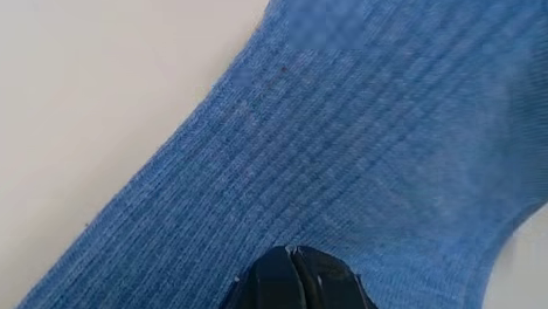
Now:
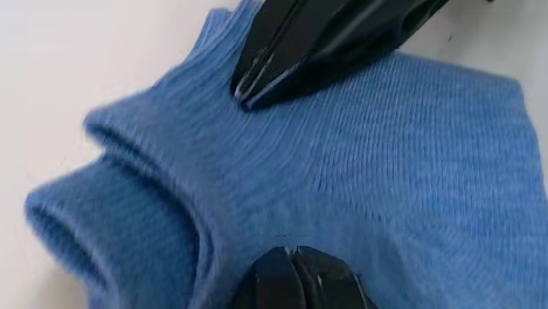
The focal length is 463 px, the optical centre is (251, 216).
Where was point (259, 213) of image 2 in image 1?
moved
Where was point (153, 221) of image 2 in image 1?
moved
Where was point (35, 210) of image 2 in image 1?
moved
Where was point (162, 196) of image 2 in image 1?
moved
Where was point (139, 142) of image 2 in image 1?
moved
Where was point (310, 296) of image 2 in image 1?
on the gripper
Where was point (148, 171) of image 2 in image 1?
moved
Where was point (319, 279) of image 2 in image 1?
on the gripper
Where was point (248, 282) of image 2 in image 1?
on the gripper
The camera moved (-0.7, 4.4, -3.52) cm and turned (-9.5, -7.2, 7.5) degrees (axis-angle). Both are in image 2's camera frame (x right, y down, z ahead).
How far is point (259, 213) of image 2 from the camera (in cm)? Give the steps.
Same point in image 1: it moved, so can't triangulate
Estimated depth ≈ 9.8 cm
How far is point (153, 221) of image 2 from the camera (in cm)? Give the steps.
Same point in image 1: it moved, so can't triangulate
Estimated depth ≈ 8.1 cm
